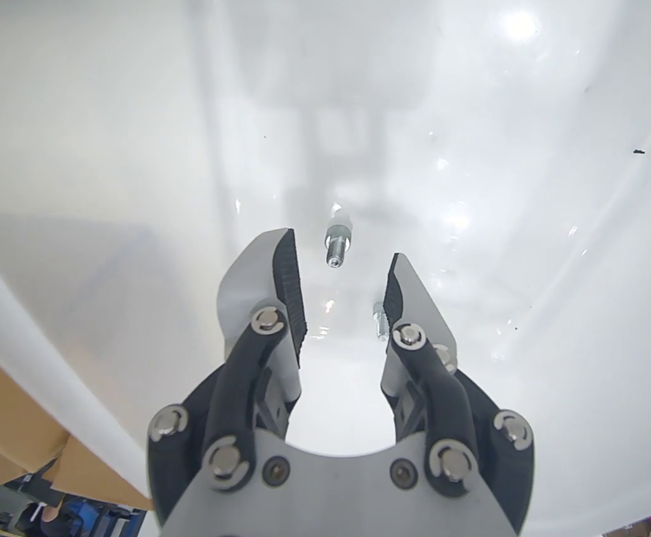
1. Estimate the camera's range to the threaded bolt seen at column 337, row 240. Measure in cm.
13.7cm
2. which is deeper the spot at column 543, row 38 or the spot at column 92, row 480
the spot at column 92, row 480
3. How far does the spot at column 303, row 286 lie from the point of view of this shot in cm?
17.3cm
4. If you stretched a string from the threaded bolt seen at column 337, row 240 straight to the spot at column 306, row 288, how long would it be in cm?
4.6cm
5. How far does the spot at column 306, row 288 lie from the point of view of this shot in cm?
17.3cm
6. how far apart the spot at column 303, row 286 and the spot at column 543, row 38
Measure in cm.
14.7cm
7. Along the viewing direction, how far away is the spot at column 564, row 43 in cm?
9.0cm
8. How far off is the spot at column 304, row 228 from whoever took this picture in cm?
14.8cm
